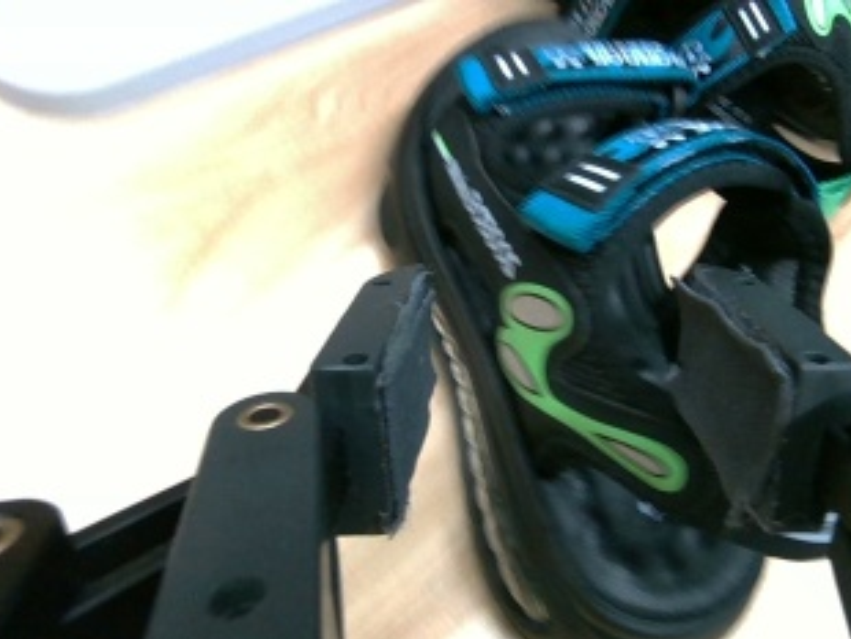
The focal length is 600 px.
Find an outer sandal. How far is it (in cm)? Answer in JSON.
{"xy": [624, 508], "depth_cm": 14.4}
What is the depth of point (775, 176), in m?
0.146
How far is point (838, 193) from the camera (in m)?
0.225
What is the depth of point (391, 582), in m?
0.143
